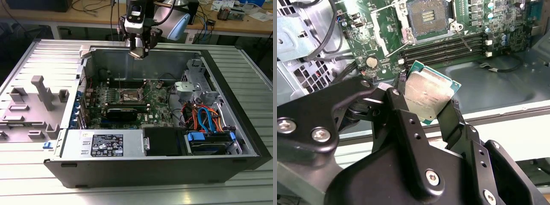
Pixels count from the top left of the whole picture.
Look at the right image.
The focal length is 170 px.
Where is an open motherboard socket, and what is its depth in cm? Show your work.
Pixel: (429, 17)
Edge pixels: (410, 19), (446, 13)
Apparent size = √((446 - 410)² + (19 - 13)²) = 36 px
True size ≈ 5.8 cm
Depth = focal length × true size / apparent size = 170 × 5.8 / 36 = 27.4 cm
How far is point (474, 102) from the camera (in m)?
0.22
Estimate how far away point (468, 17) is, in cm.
26.3
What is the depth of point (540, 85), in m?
0.21
